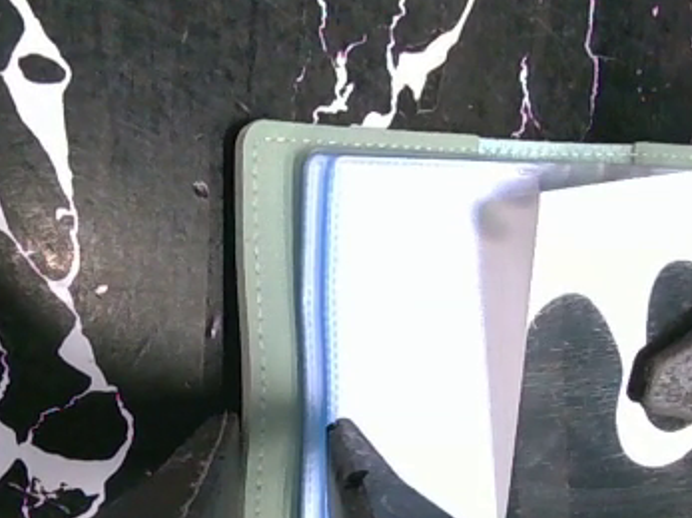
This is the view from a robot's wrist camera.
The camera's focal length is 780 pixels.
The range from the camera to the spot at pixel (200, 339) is 145 millimeters.
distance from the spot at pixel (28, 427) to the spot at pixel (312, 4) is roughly 94 millimeters
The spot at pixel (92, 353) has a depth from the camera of 134 millimeters.
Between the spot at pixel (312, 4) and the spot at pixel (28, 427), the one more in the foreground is the spot at pixel (28, 427).
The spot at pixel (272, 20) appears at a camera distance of 150 millimeters.
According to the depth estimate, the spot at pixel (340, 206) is 155 millimeters from the camera.
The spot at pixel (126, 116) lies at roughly 136 millimeters from the camera.
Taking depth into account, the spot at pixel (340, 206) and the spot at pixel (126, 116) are 44 millimeters apart.
